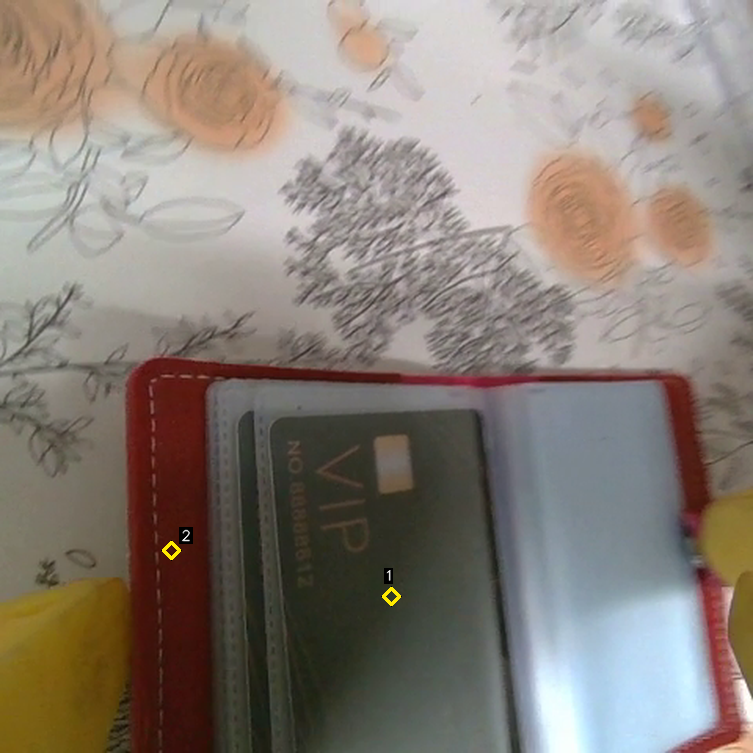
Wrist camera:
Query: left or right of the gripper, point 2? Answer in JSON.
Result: {"answer": "left"}
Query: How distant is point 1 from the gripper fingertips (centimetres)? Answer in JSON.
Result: {"answer_cm": 2.7}
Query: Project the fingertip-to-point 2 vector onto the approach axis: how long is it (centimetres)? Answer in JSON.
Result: {"answer_cm": 1.2}
